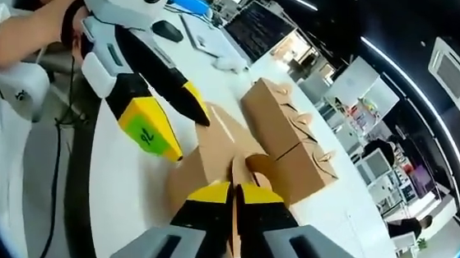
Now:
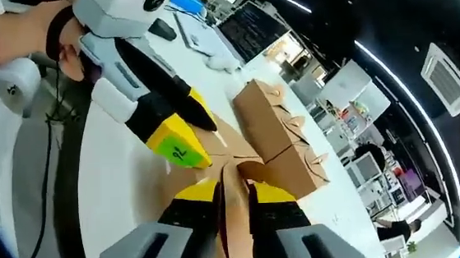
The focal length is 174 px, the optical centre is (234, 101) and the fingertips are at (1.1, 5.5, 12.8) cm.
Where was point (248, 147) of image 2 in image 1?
[255, 144]
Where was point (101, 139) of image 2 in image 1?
[110, 141]
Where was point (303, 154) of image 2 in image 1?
[311, 151]
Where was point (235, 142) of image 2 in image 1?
[244, 140]
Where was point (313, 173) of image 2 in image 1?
[322, 170]
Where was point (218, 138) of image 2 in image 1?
[227, 136]
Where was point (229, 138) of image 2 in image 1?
[237, 135]
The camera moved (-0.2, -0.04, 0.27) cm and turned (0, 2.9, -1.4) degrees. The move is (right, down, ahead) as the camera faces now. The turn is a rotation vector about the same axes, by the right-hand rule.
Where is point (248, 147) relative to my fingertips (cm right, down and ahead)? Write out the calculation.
Same point in image 1: (255, 144)
Lens distortion: small
Corrected for the turn = (255, 144) rotated by (0, -2.9, 1.4) degrees = (245, 144)
Parallax in x = 245 - 248 = -3 px, too small to triangulate
Depth by eye ≈ 18.6 cm
Right of the camera = (x - centre x) × depth / focal length = (248 - 234) × 18.6 / 174 = 1.5 cm
Down from the camera = (y - centre y) × depth / focal length = (147 - 101) × 18.6 / 174 = 4.9 cm
Offset = (right, down, depth) - fingertips = (1.5, 4.9, 18.6) - (1.1, 5.5, 12.8) = (0.4, -0.6, 5.8) cm
Between the fingers? no
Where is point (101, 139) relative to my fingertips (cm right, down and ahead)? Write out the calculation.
Same point in image 1: (110, 141)
Lens distortion: too large to triangulate
Depth by eye ≈ 15.0 cm
Right of the camera ≈ -15.0 cm
Down from the camera ≈ 4.2 cm
Offset = (right, down, depth) - fingertips = (-15.0, 4.2, 15.0) - (1.1, 5.5, 12.8) = (-16.1, -1.3, 2.2) cm
Between the fingers? no
